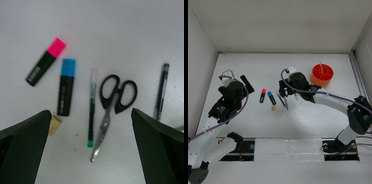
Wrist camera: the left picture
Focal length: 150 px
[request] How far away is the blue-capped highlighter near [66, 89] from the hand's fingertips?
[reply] 0.133 m
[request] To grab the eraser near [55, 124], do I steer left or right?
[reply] left
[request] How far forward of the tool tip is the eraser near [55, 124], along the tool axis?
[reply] 0.050 m
